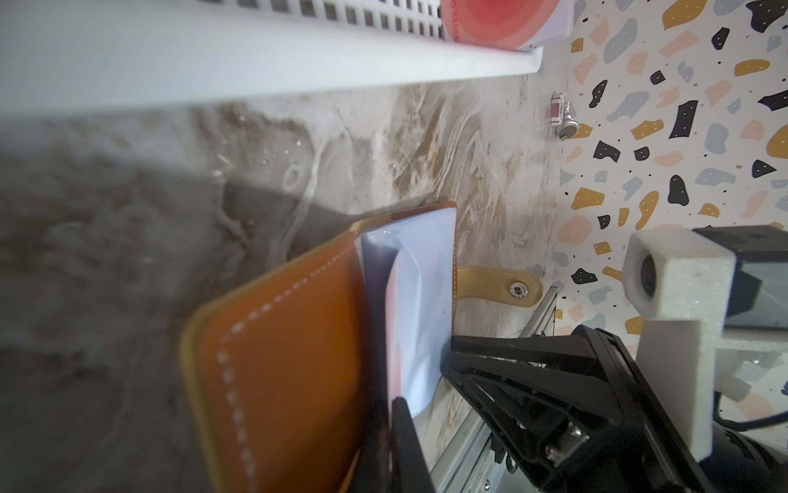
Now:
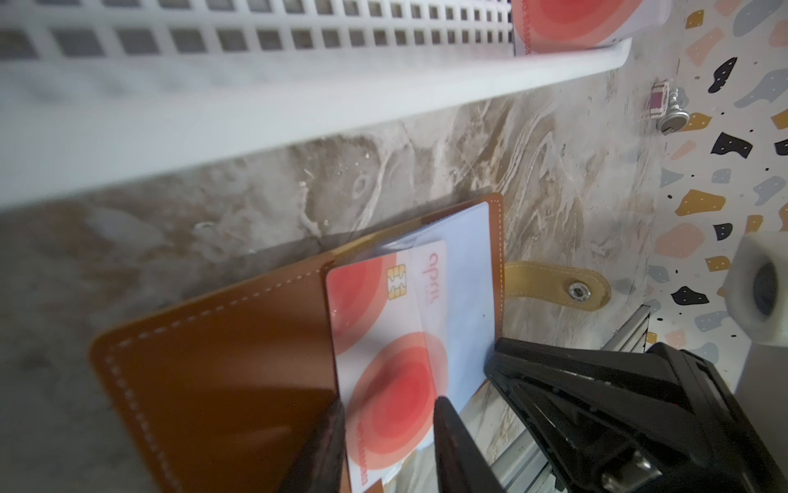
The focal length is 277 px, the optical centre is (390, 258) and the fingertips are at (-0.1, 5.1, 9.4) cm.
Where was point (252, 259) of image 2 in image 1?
[148, 270]
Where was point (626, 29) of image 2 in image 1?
[540, 37]
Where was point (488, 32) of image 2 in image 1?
[420, 23]
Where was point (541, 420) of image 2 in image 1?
[494, 407]
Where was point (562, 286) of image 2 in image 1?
[505, 286]
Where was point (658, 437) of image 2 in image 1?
[585, 407]
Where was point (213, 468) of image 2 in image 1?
out of view
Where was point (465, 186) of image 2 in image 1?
[405, 181]
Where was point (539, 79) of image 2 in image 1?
[473, 69]
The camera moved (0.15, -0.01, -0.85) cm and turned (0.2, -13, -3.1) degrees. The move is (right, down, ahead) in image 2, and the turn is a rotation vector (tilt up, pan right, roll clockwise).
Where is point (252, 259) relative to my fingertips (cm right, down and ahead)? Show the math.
In image 1: (148, 270)
Lens distortion: small
Corrected for the turn = (148, 270) rotated by (-0.2, 13, 3.1) degrees = (242, 259)
Parallax in x = 242 - 252 = -10 px
Pixels from centre = 242 - 390 = -148 px
Depth = (focal length * move right - pixels from centre * move ahead) / parallax = (277 * 0.15 - (-148) * (-0.85)) / (-10) = (41.55 - 125.8) / (-10) = -84.25 / (-10) = 8.4 cm
Right of the camera = (x - centre x) * depth / focal length = (252 - 390) * 8.4 / 277 = -4.2 cm
Down from the camera = (y - centre y) * depth / focal length = (259 - 258) * 8.4 / 277 = 0.0 cm
Offset = (right, down, depth) - fingertips = (-4.2, 0.0, 8.4) - (-0.1, 5.1, 9.4) = (-4.1, -5.1, -1.0) cm
Would closing now pinch that exact spot? no
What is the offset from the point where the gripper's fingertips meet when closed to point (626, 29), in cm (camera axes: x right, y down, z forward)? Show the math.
In image 1: (540, 37)
Lens distortion: small
Corrected for the turn = (540, 37) rotated by (-0.2, 13, 3.1) degrees = (649, 11)
Parallax in x = 649 - 626 = 23 px
Pixels from centre = 649 - 390 = 259 px
Depth = (focal length * move right - pixels from centre * move ahead) / parallax = (277 * 0.15 - 259 * (-0.85)) / 23 = (41.55 - (-220.15)) / 23 = 261.7 / 23 = 11.4 cm
Right of the camera ~ 9.7 cm
Down from the camera ~ -8.8 cm
Offset = (right, down, depth) - fingertips = (9.7, -8.8, 11.4) - (-0.1, 5.1, 9.4) = (9.8, -13.9, 2.0) cm
Would closing now pinch that exact spot? no
